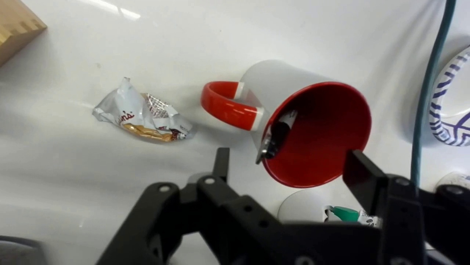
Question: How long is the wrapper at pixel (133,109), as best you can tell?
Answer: 7 cm

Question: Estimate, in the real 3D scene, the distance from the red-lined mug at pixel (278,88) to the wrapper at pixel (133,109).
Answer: 12 cm

